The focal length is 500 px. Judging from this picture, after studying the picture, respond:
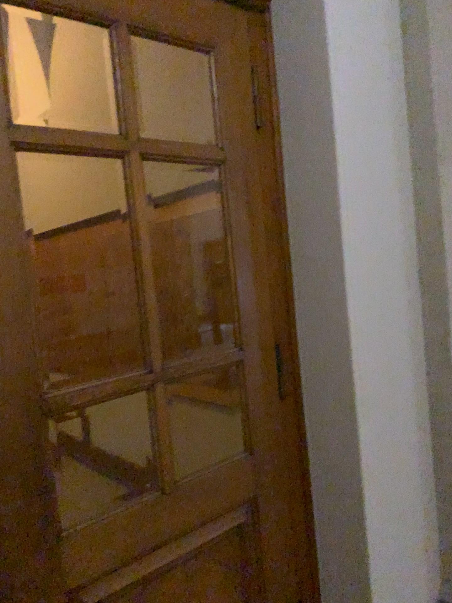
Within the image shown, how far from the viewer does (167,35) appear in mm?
1577

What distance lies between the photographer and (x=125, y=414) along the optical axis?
426 cm

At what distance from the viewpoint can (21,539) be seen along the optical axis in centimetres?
126

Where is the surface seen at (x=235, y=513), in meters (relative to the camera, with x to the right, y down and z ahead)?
(0.04, 0.77, 1.75)

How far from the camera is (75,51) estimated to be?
4125 mm

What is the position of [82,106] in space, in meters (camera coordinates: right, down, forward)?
(-1.18, -1.57, 4.14)

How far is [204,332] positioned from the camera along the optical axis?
3.13 m

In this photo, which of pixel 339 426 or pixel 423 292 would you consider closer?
pixel 339 426

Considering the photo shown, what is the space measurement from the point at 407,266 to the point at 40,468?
1.55m

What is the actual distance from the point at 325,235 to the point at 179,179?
1.74m

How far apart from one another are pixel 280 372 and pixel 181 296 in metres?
1.46

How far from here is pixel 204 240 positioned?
120 inches

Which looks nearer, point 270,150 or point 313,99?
point 313,99

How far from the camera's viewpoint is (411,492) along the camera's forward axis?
2.05 m

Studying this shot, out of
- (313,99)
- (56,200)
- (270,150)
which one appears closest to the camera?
(313,99)

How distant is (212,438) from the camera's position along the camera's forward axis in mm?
3232

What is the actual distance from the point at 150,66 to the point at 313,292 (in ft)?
7.33

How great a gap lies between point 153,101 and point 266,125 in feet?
5.52

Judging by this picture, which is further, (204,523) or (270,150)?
(270,150)

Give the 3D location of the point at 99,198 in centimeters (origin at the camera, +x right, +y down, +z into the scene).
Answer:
(-106, -81, 420)

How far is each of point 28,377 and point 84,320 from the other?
10.6 feet

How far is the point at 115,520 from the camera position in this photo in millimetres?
1435

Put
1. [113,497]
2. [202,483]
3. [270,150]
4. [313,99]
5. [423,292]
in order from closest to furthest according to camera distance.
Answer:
[202,483], [313,99], [270,150], [423,292], [113,497]
